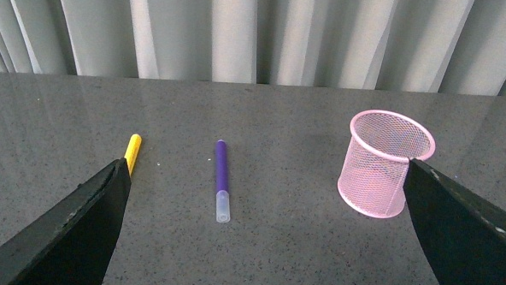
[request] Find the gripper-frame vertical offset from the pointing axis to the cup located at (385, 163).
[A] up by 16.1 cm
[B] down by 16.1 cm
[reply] [B] down by 16.1 cm
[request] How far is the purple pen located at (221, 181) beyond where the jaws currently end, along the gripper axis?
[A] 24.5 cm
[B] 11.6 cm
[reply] [A] 24.5 cm
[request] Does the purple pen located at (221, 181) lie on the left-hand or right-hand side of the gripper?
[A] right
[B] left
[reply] [B] left
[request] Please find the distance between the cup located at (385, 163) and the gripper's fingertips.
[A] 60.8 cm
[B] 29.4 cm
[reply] [B] 29.4 cm
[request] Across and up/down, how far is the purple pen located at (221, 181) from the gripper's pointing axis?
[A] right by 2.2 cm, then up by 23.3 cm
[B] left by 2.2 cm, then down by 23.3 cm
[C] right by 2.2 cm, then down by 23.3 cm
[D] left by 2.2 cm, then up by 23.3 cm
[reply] [B] left by 2.2 cm, then down by 23.3 cm
